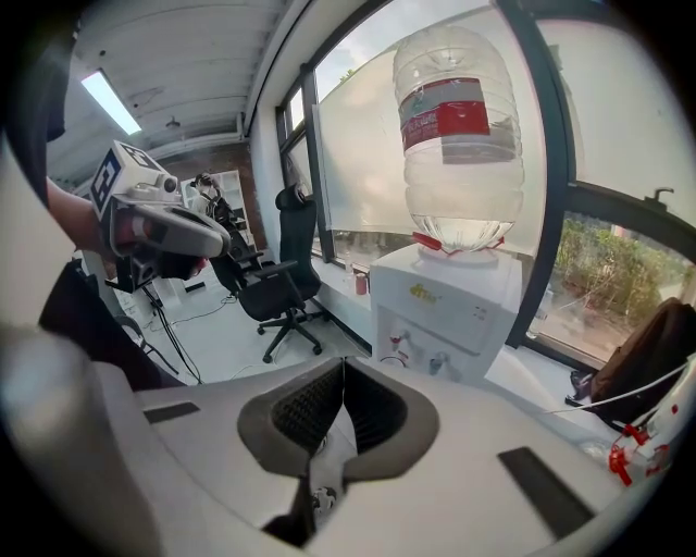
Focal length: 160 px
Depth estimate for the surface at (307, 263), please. 111.1 centimetres
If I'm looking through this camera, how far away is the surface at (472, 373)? 24.6 centimetres
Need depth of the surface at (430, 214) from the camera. 27.6 centimetres
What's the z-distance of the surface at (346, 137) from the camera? 109.1 centimetres
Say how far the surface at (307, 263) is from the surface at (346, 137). 107.0 centimetres
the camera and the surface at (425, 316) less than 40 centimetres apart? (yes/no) yes
